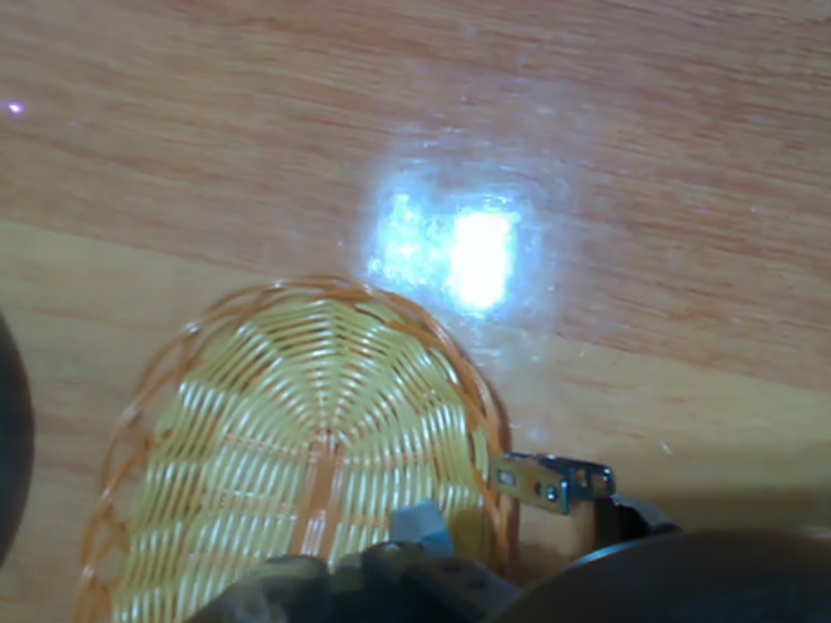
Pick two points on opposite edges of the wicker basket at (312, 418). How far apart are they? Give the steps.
Real size ≈ 14.4 cm
Edges: (102, 492), (495, 401)
Size in the image = √((495 - 102)² + (492 - 401)²) = 403 px
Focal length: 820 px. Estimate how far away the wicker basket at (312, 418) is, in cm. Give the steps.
Depth = focal length · real size / size in the image = 820 · 14.4 / 403 = 29.3 cm
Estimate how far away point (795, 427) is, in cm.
29.4
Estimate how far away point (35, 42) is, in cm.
35.4
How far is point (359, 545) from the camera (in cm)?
31.0
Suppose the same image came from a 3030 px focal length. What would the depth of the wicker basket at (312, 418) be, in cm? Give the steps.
Depth = focal length · real size / size in the image = 3030 · 14.4 / 403 = 108.3 cm
